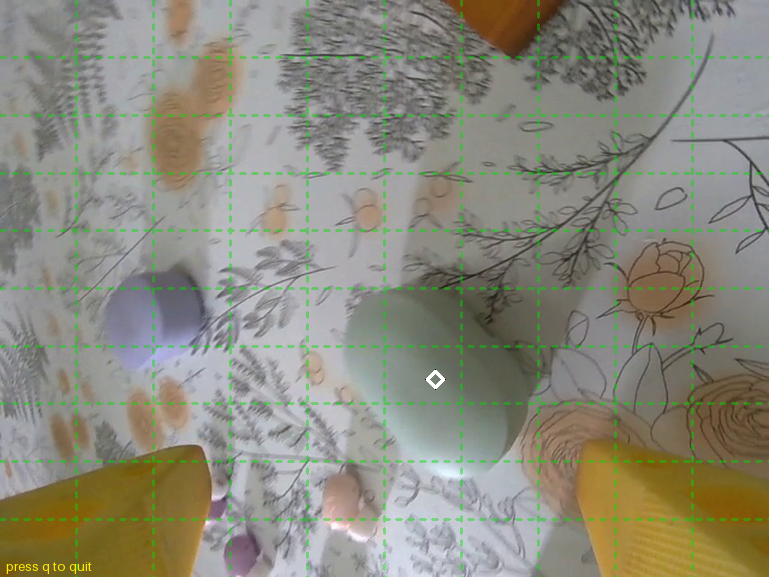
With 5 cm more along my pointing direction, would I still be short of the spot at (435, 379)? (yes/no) No
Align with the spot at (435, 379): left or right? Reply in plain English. I'm going with right.
